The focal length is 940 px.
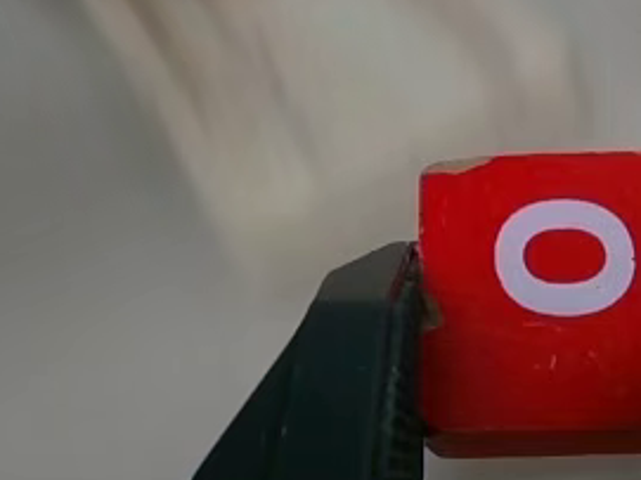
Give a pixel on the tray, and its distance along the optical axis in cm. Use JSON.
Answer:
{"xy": [275, 60], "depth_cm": 16.4}

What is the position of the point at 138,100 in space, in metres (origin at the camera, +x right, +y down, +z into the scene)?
(-0.031, -0.024, 0.165)

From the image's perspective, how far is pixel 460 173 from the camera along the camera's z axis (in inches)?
3.90

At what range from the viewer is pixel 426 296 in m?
0.092

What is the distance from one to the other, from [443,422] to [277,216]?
0.067m

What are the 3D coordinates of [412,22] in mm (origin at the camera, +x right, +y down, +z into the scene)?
(16, -38, 163)

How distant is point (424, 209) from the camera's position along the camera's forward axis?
3.83 inches

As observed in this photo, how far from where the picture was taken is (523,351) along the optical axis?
8.6cm

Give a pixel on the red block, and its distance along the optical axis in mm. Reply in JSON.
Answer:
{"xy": [568, 294], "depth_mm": 88}

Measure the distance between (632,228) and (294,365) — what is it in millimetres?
38

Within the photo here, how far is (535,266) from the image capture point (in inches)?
3.56

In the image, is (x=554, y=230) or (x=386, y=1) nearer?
(x=554, y=230)

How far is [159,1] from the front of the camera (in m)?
0.178

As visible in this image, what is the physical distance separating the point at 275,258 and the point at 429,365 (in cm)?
5.7

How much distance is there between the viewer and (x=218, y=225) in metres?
0.147

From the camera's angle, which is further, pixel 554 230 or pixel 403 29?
pixel 403 29

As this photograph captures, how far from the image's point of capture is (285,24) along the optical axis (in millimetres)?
168
